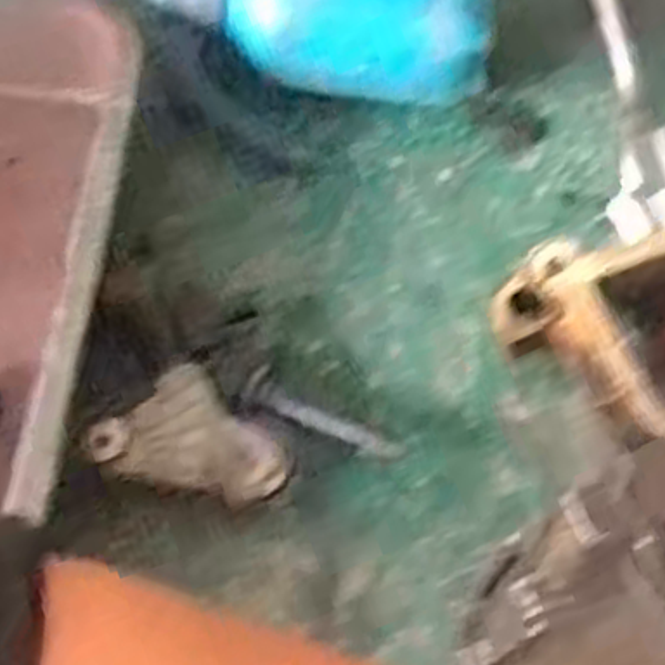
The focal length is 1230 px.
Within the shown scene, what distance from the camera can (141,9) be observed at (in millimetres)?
1018

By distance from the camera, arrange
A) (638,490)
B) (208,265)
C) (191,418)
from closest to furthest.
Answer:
(638,490) < (191,418) < (208,265)

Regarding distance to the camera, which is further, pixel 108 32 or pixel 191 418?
pixel 108 32

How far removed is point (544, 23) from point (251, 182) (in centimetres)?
35.1

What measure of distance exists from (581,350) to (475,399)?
0.58 m

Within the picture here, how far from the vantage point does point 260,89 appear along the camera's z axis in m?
1.05

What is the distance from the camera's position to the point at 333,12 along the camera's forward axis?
1008mm

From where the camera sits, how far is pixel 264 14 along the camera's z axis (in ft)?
3.35

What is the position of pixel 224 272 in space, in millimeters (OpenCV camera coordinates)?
(-86, -47, 978)

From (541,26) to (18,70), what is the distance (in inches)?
19.66

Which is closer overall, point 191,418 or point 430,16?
point 191,418

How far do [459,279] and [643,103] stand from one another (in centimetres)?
24.8

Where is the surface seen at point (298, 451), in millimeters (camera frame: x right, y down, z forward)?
(-24, 85, 877)

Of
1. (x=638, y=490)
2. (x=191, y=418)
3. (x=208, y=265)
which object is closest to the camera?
(x=638, y=490)

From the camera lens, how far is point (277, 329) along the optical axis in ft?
3.11

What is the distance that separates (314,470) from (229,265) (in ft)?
0.65

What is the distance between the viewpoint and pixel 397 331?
945 mm

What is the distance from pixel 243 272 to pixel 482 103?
0.26m

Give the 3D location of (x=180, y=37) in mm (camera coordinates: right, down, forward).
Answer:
(-126, -245, 1026)

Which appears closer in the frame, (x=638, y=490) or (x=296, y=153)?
(x=638, y=490)

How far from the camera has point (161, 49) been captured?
1030mm

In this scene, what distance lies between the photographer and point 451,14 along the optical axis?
992 mm

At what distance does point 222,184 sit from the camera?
106.2 centimetres
